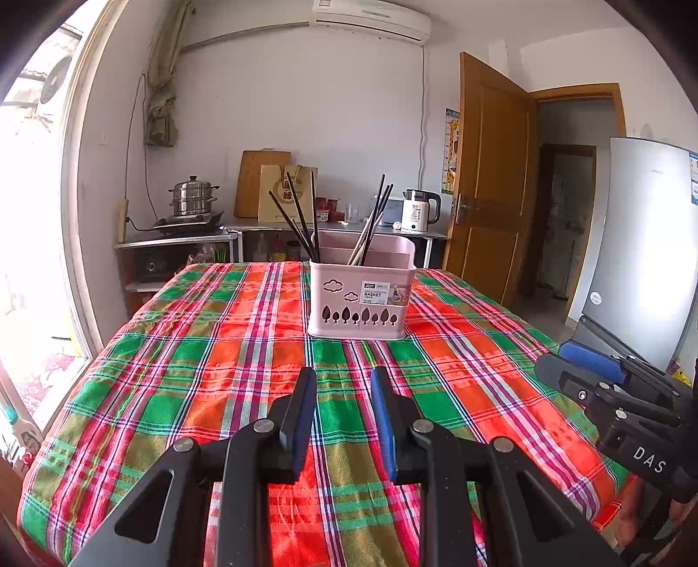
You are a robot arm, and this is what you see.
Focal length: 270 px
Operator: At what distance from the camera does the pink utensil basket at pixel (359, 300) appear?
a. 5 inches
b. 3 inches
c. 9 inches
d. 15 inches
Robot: d
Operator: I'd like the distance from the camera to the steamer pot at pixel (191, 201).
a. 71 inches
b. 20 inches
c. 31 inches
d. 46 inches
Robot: d
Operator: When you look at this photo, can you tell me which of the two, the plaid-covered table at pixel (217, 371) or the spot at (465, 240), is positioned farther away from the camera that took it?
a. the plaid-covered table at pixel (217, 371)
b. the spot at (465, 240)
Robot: b
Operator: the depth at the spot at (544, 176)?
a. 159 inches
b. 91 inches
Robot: b
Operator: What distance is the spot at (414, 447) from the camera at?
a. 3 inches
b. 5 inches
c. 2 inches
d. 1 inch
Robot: a
